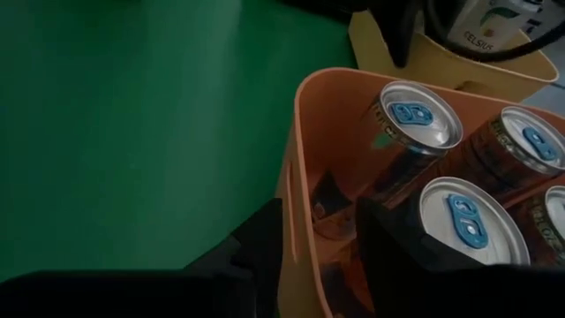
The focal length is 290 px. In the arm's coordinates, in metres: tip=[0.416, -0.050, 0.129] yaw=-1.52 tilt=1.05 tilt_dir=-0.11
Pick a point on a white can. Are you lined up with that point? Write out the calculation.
White can: pixel (491, 20)
Spot straight below the gripper: (300, 227)
Error right in the image ≈ 0.197 m
Error up in the image ≈ 0.231 m
Image right, in the arm's axes = (cos(yaw), sin(yaw)) = (cos(-1.52), sin(-1.52)) = (0.051, -0.999)
Image up, in the arm's axes = (-sin(yaw), cos(yaw)) = (0.999, 0.051)
Move = error right × image right + error up × image up = 0.197 × (0.051, -0.999) + 0.231 × (0.999, 0.051) = (0.241, -0.185) m
Goal = tip + move = (0.416, -0.050) + (0.241, -0.185) = (0.657, -0.235) m
Distance to move = √(0.241² + (-0.185)²) = 0.304 m
Lined up (within 0.02 m)? 0.304 ≥ 0.02, so no
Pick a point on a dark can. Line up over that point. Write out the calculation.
Dark can: pixel (508, 157)
Spot straight below the gripper: (300, 227)
Error right in the image ≈ 0.125 m
Error up in the image ≈ 0.052 m
Image right, in the arm's axes = (cos(yaw), sin(yaw)) = (cos(-1.52), sin(-1.52)) = (0.051, -0.999)
Image up, in the arm's axes = (-sin(yaw), cos(yaw)) = (0.999, 0.051)
Move = error right × image right + error up × image up = 0.125 × (0.051, -0.999) + 0.052 × (0.999, 0.051) = (0.058, -0.122) m
Goal = tip + move = (0.416, -0.050) + (0.058, -0.122) = (0.474, -0.172) m
Distance to move = √(0.058² + (-0.122)²) = 0.135 m
Lined up already (within 0.02 m)? 0.135 ≥ 0.02, so no
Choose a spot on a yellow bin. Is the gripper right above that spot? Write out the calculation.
Yellow bin: pixel (508, 79)
Spot straight below the gripper: (300, 227)
Error right in the image ≈ 0.227 m
Error up in the image ≈ 0.188 m
Image right, in the arm's axes = (cos(yaw), sin(yaw)) = (cos(-1.52), sin(-1.52)) = (0.051, -0.999)
Image up, in the arm's axes = (-sin(yaw), cos(yaw)) = (0.999, 0.051)
Move = error right × image right + error up × image up = 0.227 × (0.051, -0.999) + 0.188 × (0.999, 0.051) = (0.199, -0.217) m
Goal = tip + move = (0.416, -0.050) + (0.199, -0.217) = (0.615, -0.267) m
Distance to move = √(0.199² + (-0.217)²) = 0.294 m
Lined up (within 0.02 m)? 0.294 ≥ 0.02, so no
